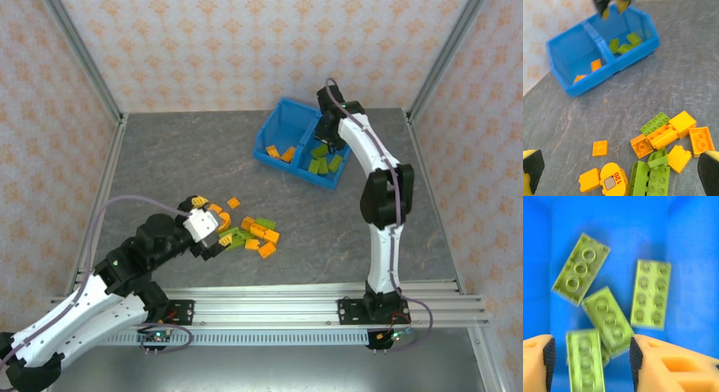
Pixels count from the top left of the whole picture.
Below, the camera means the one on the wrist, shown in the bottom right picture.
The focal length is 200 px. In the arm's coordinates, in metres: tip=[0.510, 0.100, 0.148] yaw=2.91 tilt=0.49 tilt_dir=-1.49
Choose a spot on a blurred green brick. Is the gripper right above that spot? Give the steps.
Blurred green brick: pixel (586, 364)
Going straight down, the gripper lands at: (609, 305)
Error right in the image ≈ -0.021 m
Error up in the image ≈ -0.052 m
Image right, in the arm's axes = (cos(yaw), sin(yaw)) = (cos(2.91), sin(2.91)) = (-0.973, 0.230)
Image up, in the arm's axes = (-sin(yaw), cos(yaw)) = (-0.230, -0.973)
Move = error right · image right + error up · image up = -0.021 · (-0.973, 0.230) + (-0.052) · (-0.230, -0.973) = (0.032, 0.046) m
New position = tip + move = (0.510, 0.100) + (0.032, 0.046) = (0.542, 0.146) m
Length of the move = √(0.032² + 0.046²) = 0.056 m
Lined up (within 0.02 m)? 0.056 ≥ 0.02, so no
